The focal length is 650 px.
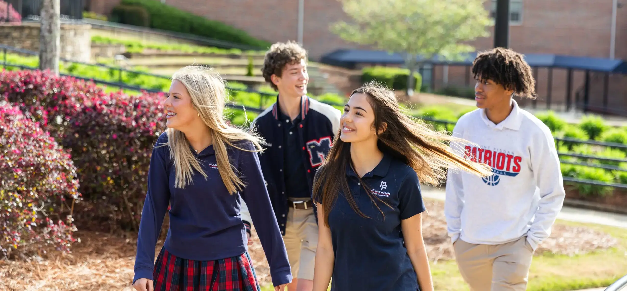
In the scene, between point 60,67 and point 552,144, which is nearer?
point 552,144

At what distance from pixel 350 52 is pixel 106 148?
29221 mm

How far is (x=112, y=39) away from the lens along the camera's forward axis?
2336cm

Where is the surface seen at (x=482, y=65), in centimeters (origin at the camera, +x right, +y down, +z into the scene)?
(114, -54, 441)

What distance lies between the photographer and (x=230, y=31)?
31.9 metres

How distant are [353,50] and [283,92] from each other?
3054cm

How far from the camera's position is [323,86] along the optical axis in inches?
993

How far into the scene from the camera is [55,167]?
18.2ft

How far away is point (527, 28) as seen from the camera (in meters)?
36.6

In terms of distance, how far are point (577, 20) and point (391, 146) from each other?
37.3 meters

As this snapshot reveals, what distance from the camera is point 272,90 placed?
17344 millimetres

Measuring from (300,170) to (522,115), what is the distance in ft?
5.04

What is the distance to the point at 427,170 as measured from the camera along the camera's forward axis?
134 inches

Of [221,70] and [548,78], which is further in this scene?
[548,78]

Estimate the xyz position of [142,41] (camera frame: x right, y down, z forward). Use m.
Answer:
(-6.90, -4.20, 26.44)

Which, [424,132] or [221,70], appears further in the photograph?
[221,70]

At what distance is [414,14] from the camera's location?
26.3 meters

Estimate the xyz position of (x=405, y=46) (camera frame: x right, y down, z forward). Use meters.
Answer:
(3.76, -4.01, 26.73)

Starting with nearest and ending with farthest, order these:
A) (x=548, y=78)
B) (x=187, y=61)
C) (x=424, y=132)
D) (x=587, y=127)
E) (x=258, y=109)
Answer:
(x=424, y=132) < (x=258, y=109) < (x=587, y=127) < (x=187, y=61) < (x=548, y=78)

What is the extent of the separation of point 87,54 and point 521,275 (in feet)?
61.4

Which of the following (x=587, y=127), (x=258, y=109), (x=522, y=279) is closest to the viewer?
(x=522, y=279)

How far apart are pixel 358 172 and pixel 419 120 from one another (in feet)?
1.68

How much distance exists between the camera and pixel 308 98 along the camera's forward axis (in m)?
4.82
